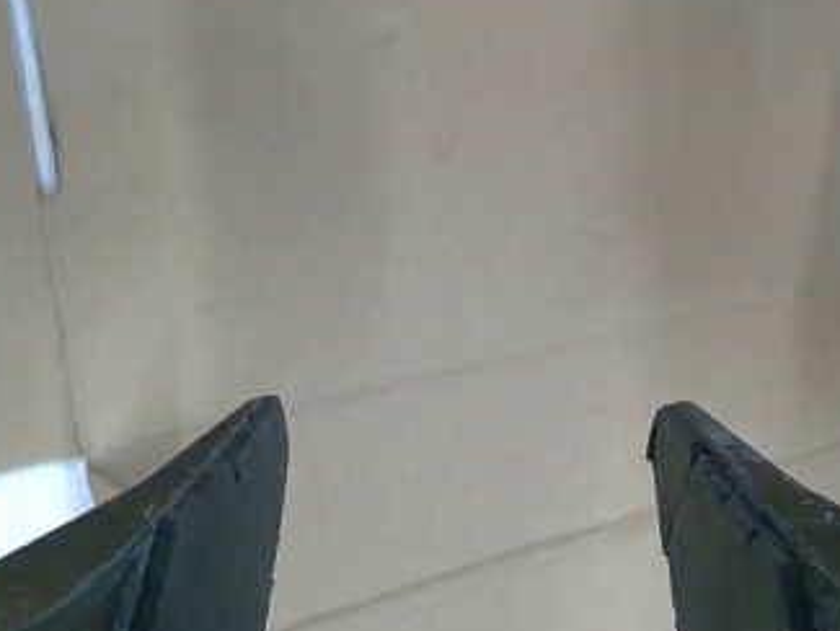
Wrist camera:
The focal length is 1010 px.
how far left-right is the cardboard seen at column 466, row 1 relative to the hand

0.5 cm left

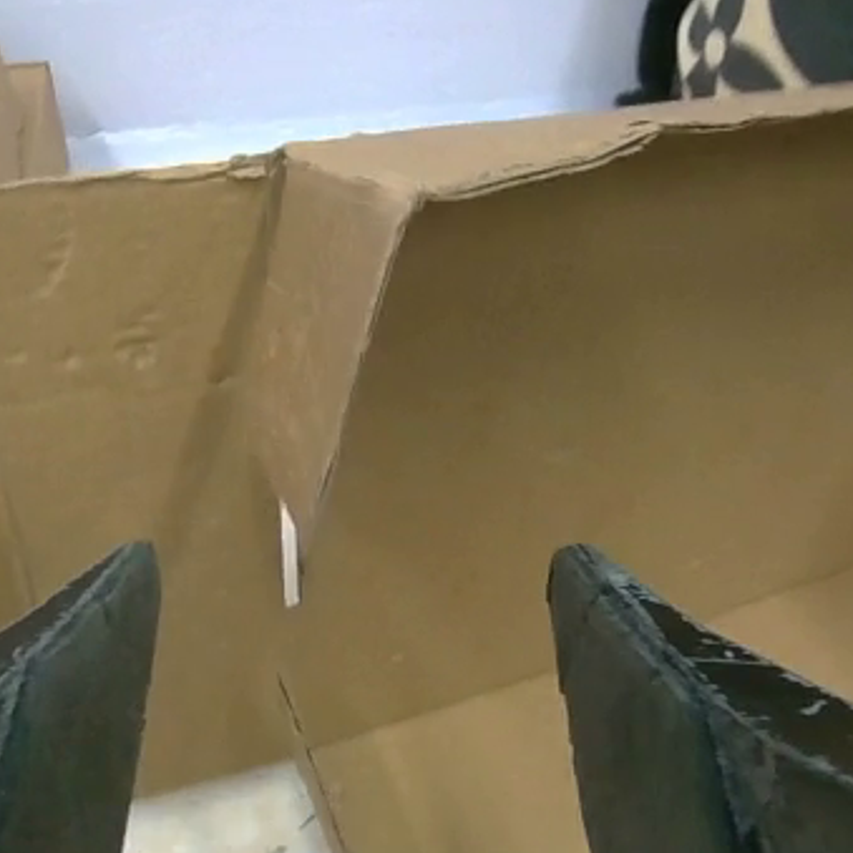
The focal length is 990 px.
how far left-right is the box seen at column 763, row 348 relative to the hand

11.3 cm right

